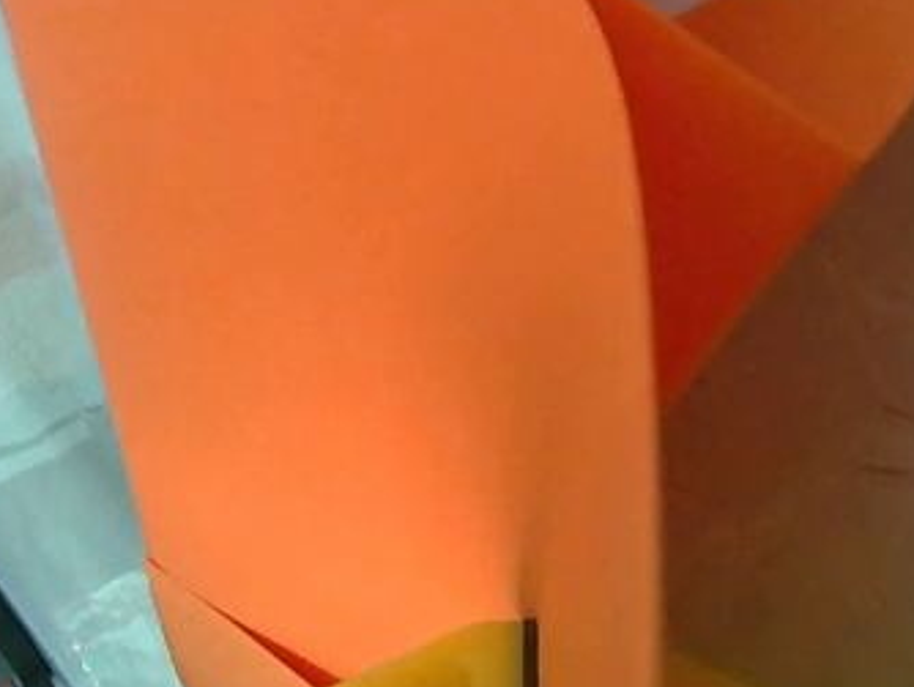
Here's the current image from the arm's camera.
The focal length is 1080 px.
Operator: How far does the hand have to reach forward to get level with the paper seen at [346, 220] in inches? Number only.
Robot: 0.5
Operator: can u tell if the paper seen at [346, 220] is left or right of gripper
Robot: left
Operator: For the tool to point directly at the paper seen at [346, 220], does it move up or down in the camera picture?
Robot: up
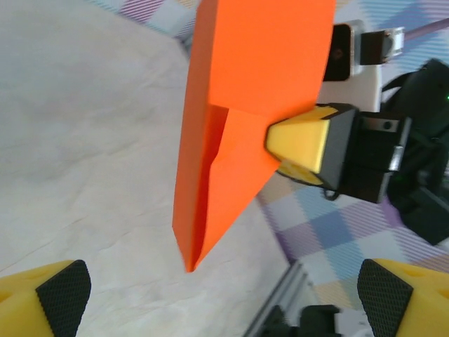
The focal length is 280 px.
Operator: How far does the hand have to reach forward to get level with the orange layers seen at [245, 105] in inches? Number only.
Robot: 3.4
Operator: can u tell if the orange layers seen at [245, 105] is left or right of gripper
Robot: right
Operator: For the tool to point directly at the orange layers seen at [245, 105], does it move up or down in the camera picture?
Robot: up
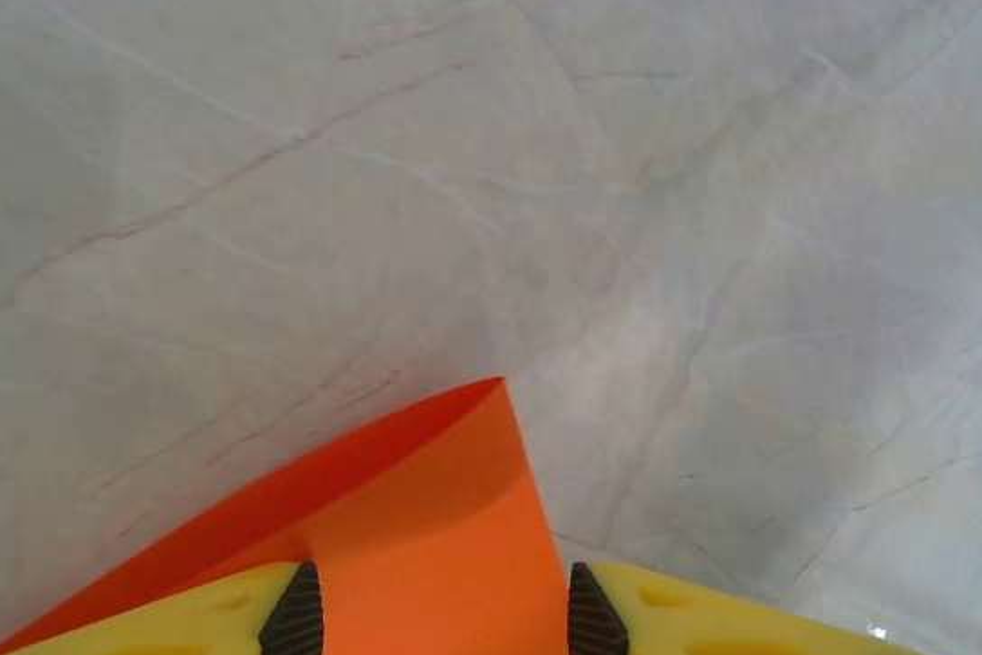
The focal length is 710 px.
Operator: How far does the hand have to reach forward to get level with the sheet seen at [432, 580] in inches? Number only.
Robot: 0.7
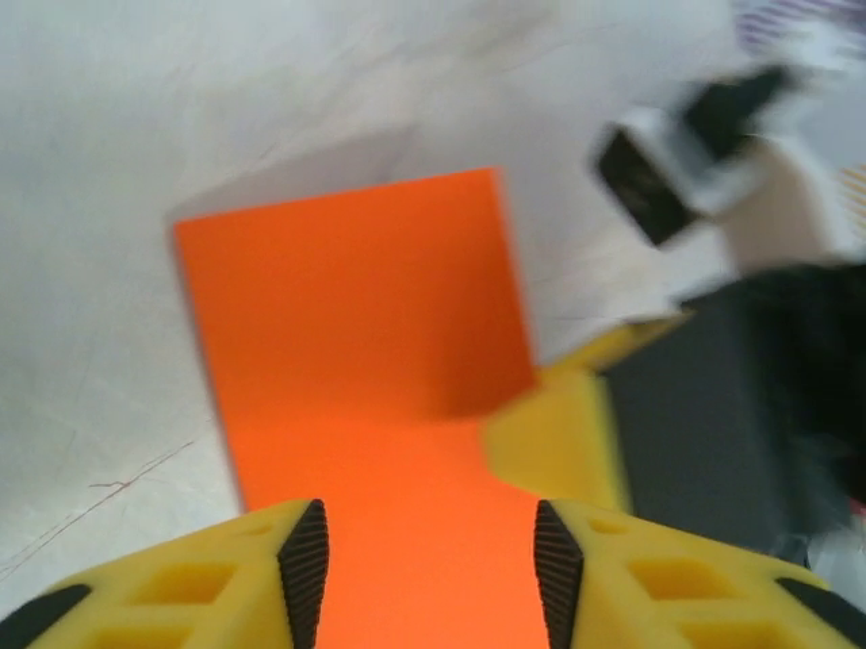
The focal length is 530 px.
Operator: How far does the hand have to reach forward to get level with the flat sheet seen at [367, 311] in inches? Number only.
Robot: 3.2
